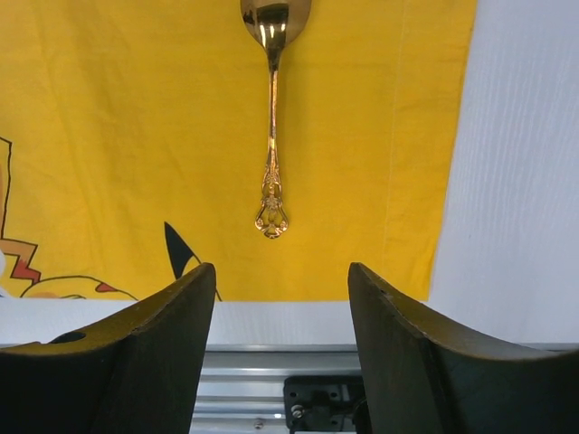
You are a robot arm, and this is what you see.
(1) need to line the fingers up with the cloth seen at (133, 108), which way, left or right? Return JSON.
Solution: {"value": "left"}
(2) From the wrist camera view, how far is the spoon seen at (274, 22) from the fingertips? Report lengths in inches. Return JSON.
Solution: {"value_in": 6.2}
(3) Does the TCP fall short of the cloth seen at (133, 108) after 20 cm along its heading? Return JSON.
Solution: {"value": false}
